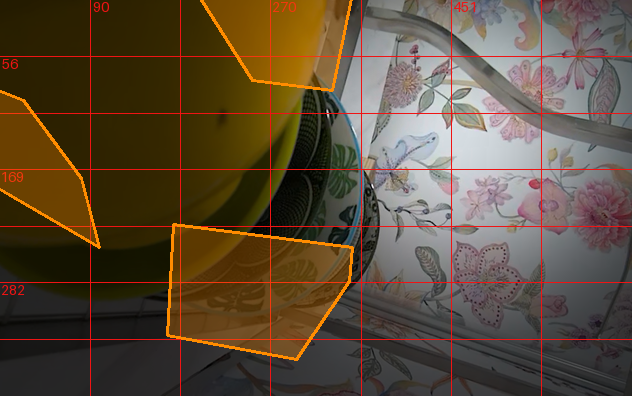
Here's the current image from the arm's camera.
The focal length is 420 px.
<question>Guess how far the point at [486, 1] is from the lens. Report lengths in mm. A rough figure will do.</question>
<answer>899 mm</answer>
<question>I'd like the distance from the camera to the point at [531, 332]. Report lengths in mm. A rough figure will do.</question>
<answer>838 mm</answer>
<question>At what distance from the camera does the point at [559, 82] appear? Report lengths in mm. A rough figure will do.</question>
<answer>850 mm</answer>
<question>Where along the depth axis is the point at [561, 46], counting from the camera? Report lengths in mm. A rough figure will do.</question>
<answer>852 mm</answer>
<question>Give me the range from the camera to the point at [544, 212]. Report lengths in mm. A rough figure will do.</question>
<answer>845 mm</answer>
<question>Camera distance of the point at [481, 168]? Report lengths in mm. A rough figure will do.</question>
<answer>886 mm</answer>
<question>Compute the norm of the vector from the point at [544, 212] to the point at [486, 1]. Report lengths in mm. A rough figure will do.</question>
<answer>425 mm</answer>
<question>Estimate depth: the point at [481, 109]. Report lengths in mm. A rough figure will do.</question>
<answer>892 mm</answer>
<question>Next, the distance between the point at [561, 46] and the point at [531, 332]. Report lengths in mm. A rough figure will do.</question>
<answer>539 mm</answer>
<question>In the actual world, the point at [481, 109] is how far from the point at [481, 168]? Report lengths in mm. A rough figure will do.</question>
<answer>114 mm</answer>
